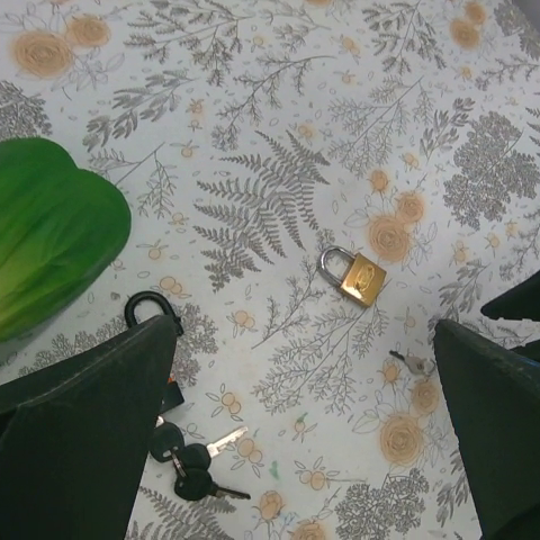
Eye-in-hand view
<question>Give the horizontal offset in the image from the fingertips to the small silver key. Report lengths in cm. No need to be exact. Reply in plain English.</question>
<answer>The left/right gap between the gripper fingers and the small silver key measures 9 centimetres right.</answer>
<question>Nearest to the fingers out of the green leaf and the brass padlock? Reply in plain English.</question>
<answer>The hand is nearer to either the green leaf or the brass padlock, and that one is the green leaf.</answer>
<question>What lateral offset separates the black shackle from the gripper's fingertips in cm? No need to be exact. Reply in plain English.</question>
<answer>The left/right gap between the gripper fingers and the black shackle measures 11 centimetres left.</answer>
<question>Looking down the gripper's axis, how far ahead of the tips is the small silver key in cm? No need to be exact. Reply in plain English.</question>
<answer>In the gripper's forward direction, the gap from the tips to the small silver key measures 10 centimetres.</answer>
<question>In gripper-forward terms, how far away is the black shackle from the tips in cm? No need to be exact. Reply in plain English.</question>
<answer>Along the tool axis, the black shackle sits beyond the tool tip by 10 centimetres.</answer>
